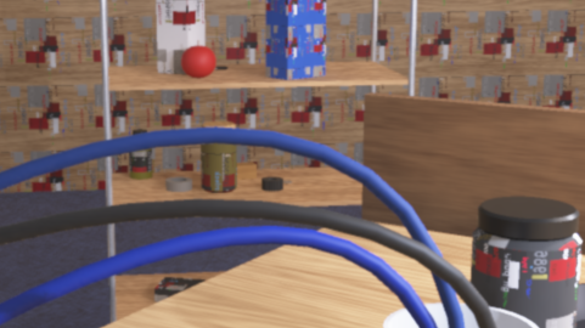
Between the jar at column 534, row 287 and pixel column 82, row 281, the one that comes first in depth is pixel column 82, row 281.
The camera sees pixel column 136, row 157 at a depth of 86 inches.
The camera is separated from pixel column 540, row 153 by 47 inches.
Pixel column 553, row 281 lies at roughly 27 inches from the camera.
From the lens, pixel column 279, row 52 is about 79 inches away.
